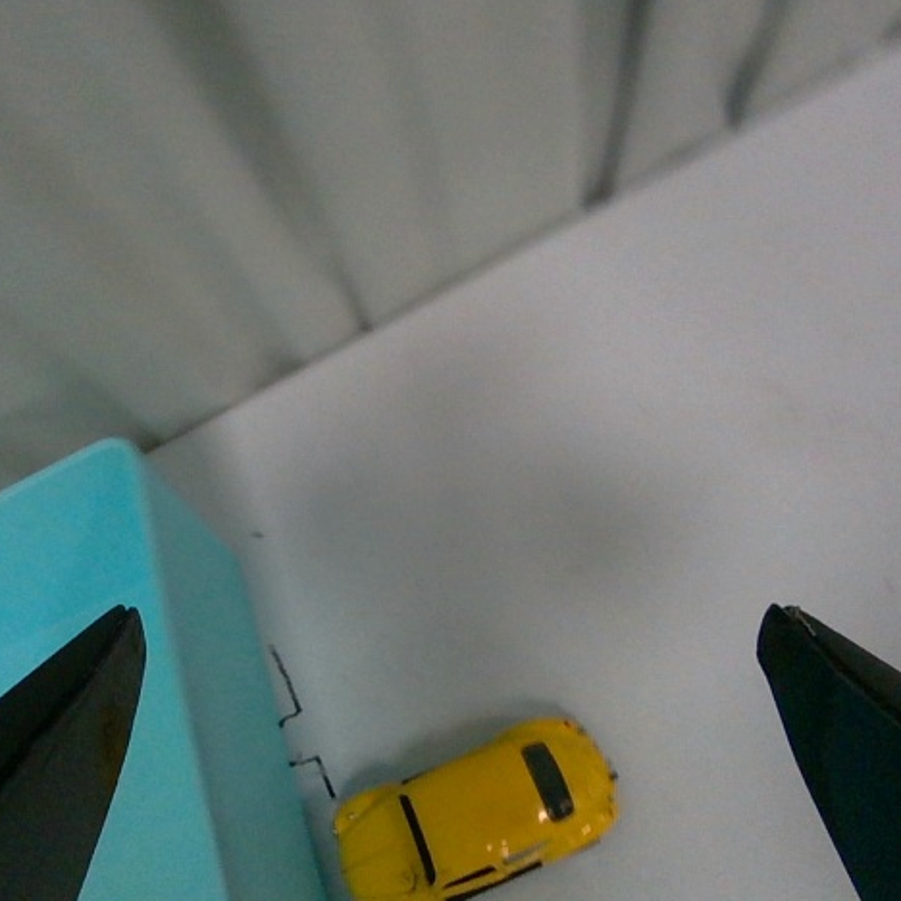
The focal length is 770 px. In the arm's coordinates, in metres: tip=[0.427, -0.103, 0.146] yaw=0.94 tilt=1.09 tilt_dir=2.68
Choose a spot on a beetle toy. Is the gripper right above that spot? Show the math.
Beetle toy: pixel (476, 809)
Spot straight below the gripper: (557, 795)
Gap right in the image ~ -0.027 m
Gap up in the image ~ -0.005 m
Image right, in the arm's axes = (cos(yaw), sin(yaw)) = (cos(0.94), sin(0.94)) = (0.590, 0.808)
Image up, in the arm's axes = (-sin(yaw), cos(yaw)) = (-0.808, 0.590)
Move = gap right * image right + gap up * image up = -0.027 * (0.590, 0.808) + (-0.005) * (-0.808, 0.590) = (-0.012, -0.025) m
New position = tip + move = (0.427, -0.103) + (-0.012, -0.025) = (0.415, -0.128) m
Distance to move = sqrt((-0.012)**2 + (-0.025)**2) = 0.028 m
Lined up (within 0.02 m)? 0.028 >= 0.02, so no
